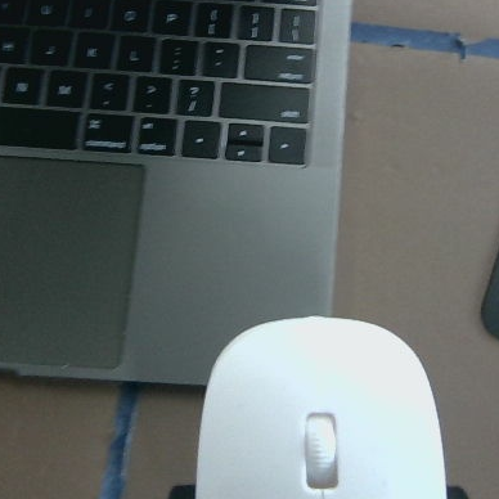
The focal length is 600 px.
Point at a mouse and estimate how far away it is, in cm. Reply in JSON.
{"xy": [282, 412], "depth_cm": 14.2}
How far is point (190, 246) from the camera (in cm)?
25.5
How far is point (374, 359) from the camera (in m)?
0.15
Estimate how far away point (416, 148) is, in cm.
28.0
